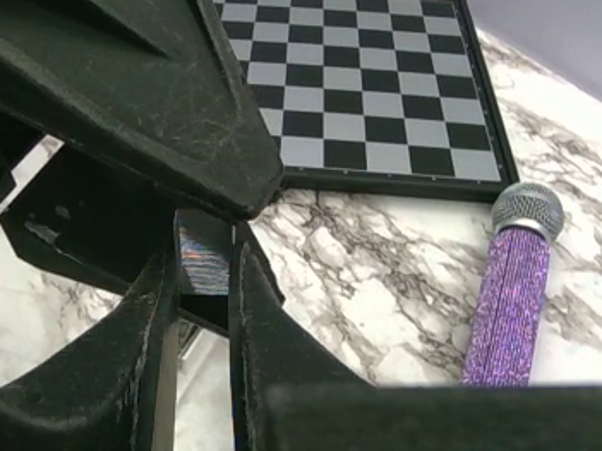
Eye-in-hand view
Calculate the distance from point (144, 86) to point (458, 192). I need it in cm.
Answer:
Roughly 45.7 cm.
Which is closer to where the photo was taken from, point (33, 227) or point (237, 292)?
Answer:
Point (237, 292).
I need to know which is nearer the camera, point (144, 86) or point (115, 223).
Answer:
Point (144, 86).
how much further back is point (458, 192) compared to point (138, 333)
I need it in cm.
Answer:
Roughly 45.3 cm.
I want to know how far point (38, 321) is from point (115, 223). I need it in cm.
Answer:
Roughly 32.5 cm.
